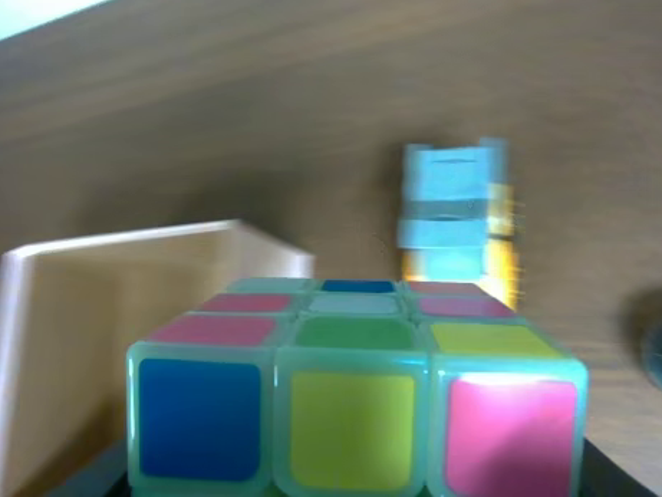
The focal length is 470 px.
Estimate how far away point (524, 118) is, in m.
0.324
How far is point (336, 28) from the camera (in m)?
0.401
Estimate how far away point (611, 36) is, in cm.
31.6
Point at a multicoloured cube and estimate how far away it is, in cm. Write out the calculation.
Pixel: (328, 388)
Opposite edges: (129, 387), (585, 387)
Apparent span = 585 - 129 = 456 px
Real span ~ 5.4 cm
Depth = focal length * real span / apparent span = 470 * 5.4 / 456 = 5.6 cm
